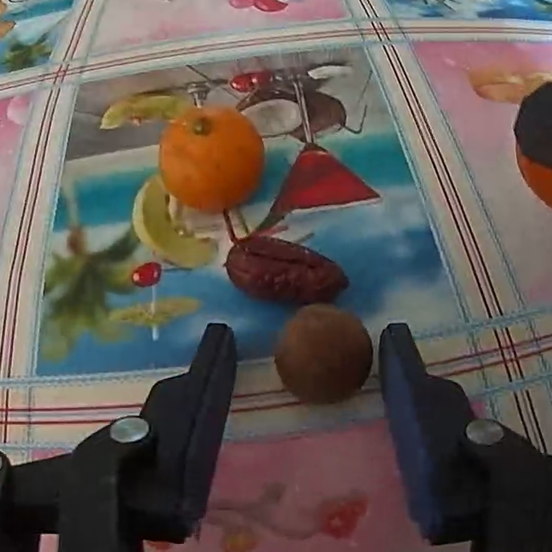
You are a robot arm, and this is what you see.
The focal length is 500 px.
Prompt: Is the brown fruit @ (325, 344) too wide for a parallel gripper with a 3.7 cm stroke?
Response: No.

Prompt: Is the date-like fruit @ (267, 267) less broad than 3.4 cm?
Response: Yes.

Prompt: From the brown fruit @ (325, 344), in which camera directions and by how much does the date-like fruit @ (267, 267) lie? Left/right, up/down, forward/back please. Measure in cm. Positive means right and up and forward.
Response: [-1.4, 1.5, 1.7]

